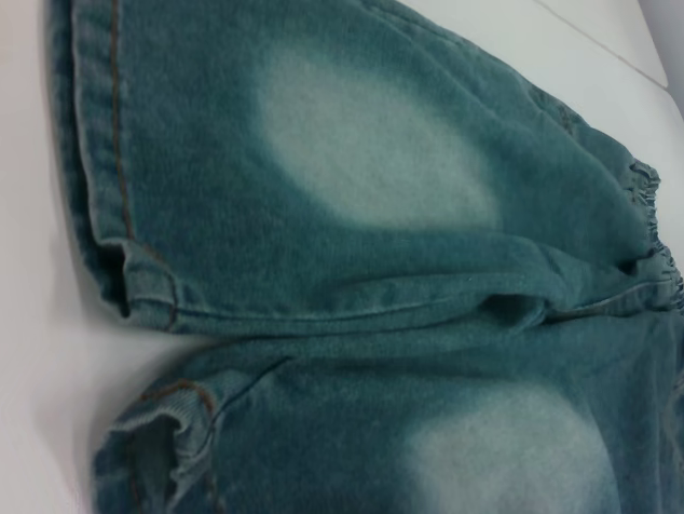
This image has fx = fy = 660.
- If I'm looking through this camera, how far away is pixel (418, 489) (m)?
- 0.266 metres
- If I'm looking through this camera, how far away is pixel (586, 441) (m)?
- 0.369 metres
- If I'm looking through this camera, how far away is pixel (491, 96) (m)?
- 0.417 metres
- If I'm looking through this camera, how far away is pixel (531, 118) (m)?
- 0.429 metres
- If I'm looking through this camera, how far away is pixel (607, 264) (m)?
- 0.486 metres
